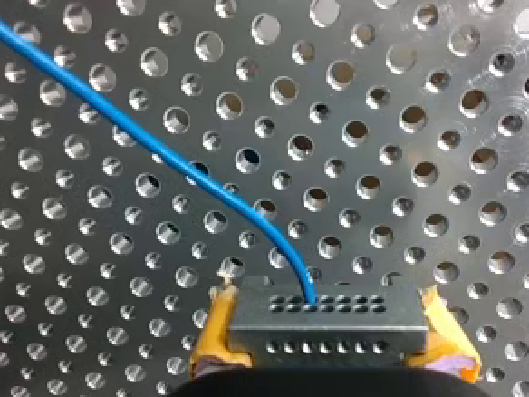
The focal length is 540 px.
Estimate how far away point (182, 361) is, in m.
0.24
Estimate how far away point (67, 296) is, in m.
0.23
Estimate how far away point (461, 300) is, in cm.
21.1
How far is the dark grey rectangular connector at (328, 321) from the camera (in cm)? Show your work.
True size: about 4.1 cm
Opposite edges: (232, 321), (424, 321)
Apparent size = 424 - 232 = 192 px
Distance from the camera = focal length * true size / apparent size = 540 * 4.1 / 192 = 11.5 cm
